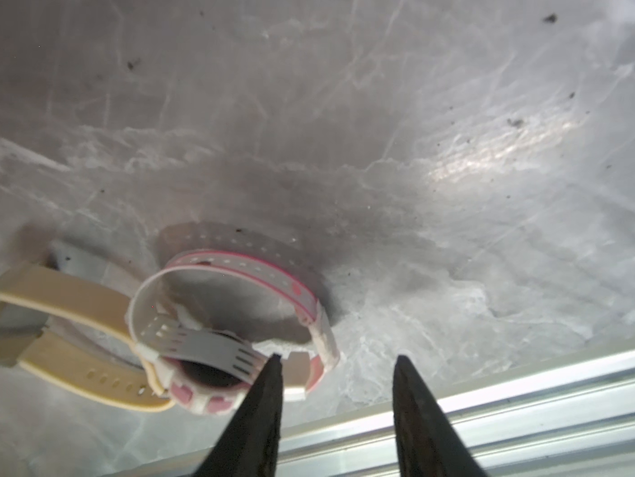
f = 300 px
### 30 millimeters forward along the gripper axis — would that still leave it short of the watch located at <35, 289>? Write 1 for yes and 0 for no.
0

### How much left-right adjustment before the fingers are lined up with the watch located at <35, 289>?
Left 10.1 centimeters

